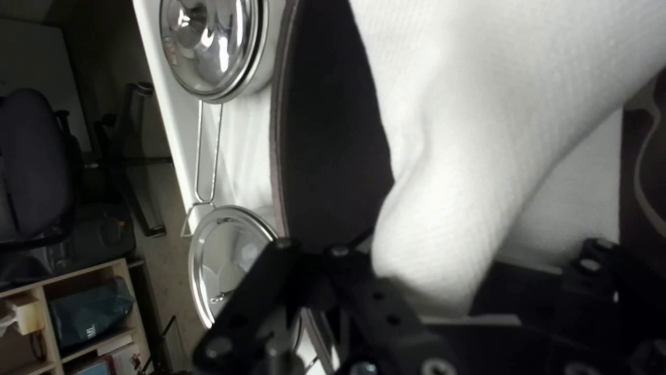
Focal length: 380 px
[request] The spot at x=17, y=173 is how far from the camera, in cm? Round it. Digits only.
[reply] 166
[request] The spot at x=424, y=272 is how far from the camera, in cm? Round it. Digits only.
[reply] 11
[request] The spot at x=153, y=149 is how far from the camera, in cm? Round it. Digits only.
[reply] 197
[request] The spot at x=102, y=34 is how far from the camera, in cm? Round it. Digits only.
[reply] 220
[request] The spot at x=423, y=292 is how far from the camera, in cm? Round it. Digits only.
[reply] 11
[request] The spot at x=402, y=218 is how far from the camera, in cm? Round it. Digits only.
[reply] 11
